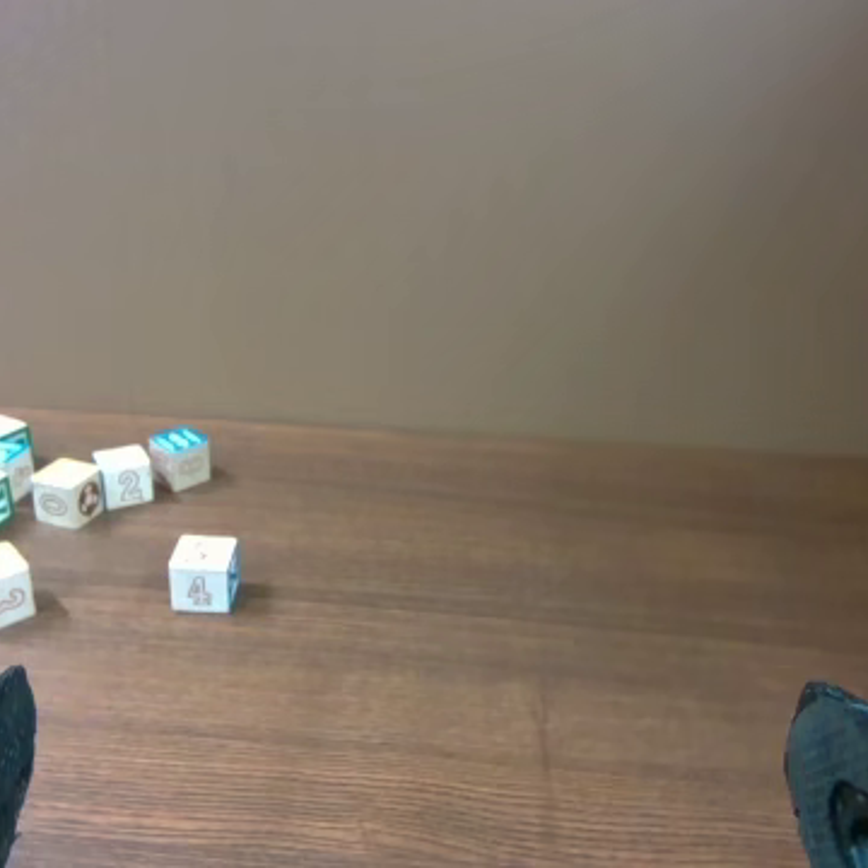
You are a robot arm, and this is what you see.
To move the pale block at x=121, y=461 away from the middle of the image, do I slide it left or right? Left.
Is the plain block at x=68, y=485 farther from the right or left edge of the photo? Right.
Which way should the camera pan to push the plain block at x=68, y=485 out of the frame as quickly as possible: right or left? Right.
